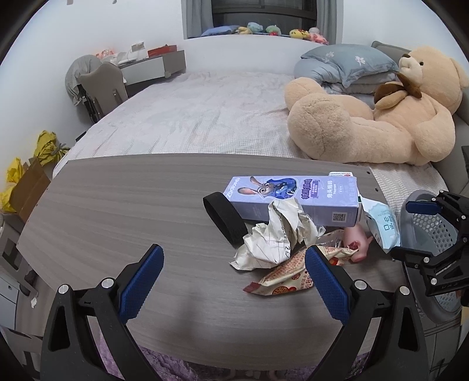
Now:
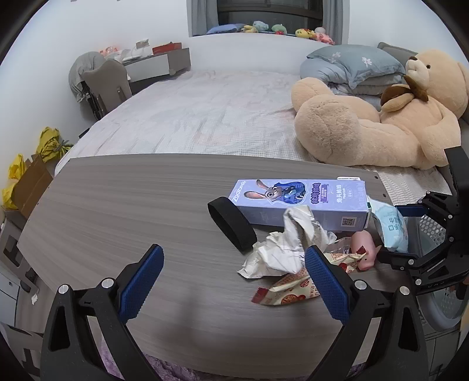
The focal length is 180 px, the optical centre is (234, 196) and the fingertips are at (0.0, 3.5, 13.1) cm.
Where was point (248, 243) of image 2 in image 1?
[239, 237]
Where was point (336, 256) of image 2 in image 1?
[328, 250]
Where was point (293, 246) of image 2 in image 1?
[278, 237]
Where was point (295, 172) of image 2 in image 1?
[288, 169]
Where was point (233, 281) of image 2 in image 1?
[226, 273]
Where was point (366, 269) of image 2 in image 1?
[358, 260]
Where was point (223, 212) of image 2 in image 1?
[217, 206]
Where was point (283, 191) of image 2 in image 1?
[274, 187]
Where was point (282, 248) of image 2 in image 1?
[267, 239]
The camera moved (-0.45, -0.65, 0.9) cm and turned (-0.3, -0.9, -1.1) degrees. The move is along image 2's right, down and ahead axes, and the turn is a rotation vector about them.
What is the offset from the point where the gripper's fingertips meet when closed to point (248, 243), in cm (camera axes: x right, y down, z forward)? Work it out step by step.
In image 1: (239, 237)
Lens distortion: small
With the camera's turn undone = (239, 237) rotated by (0.3, 0.9, 1.1) degrees = (241, 236)
Disparity in x = 241 - 248 = -7 px, too small to triangulate
Depth ~ 17.9 cm
Right of the camera = (x - centre x) * depth / focal length = (248 - 234) * 17.9 / 180 = 1.4 cm
Down from the camera = (y - centre y) * depth / focal length = (243 - 196) * 17.9 / 180 = 4.7 cm
Offset = (right, down, depth) - fingertips = (1.4, 4.7, 17.9) - (0.0, 3.5, 13.1) = (1.4, 1.2, 4.8) cm
Between the fingers? no
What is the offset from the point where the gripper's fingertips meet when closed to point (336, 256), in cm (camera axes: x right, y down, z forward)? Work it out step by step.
In image 1: (328, 250)
Lens distortion: too large to triangulate
Depth ~ 14.9 cm
Right of the camera ~ 10.0 cm
Down from the camera ~ 5.9 cm
Offset = (right, down, depth) - fingertips = (10.0, 5.9, 14.9) - (0.0, 3.5, 13.1) = (10.0, 2.4, 1.8) cm
Between the fingers? no
